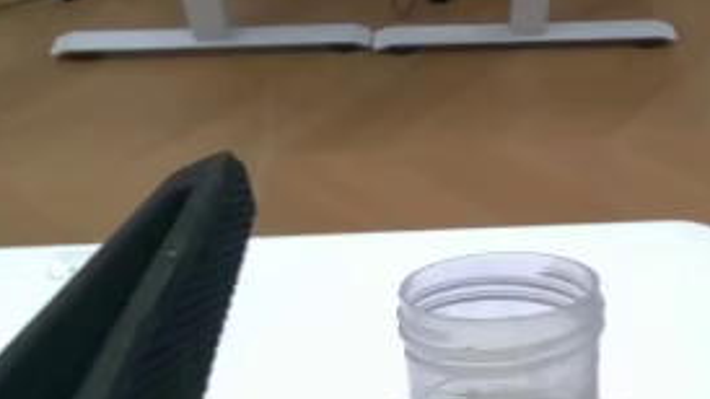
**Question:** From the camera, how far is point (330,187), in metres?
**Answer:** 1.37 meters.

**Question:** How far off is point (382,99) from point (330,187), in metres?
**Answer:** 0.24 meters.

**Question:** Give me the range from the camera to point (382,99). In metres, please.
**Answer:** 1.53 meters.

